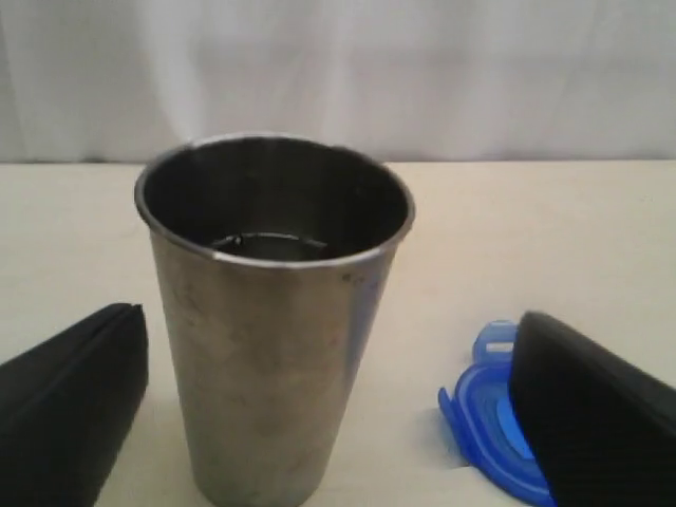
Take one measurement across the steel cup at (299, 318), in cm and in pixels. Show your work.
Physical size ≈ 13.9 cm
Edges: (260, 137), (329, 457)
Apparent size = √((329 - 260)² + (457 - 137)²) = 327 px
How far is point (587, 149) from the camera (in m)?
0.616
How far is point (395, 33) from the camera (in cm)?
47.8
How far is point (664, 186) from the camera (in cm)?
58.2
